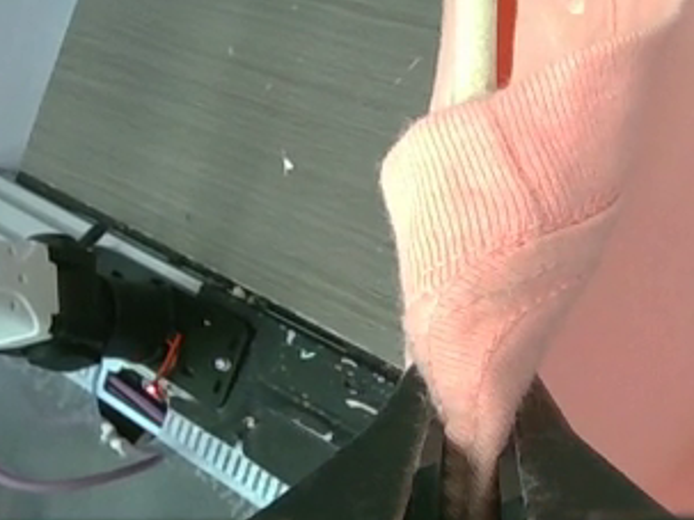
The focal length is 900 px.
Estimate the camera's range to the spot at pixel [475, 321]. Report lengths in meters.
0.108 m
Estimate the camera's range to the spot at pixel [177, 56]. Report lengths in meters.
0.797 m
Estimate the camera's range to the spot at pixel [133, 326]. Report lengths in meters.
0.697 m
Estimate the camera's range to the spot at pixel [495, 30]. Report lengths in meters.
0.134 m
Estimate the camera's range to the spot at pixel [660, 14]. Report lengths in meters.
0.128 m
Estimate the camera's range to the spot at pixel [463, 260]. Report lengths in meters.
0.108 m
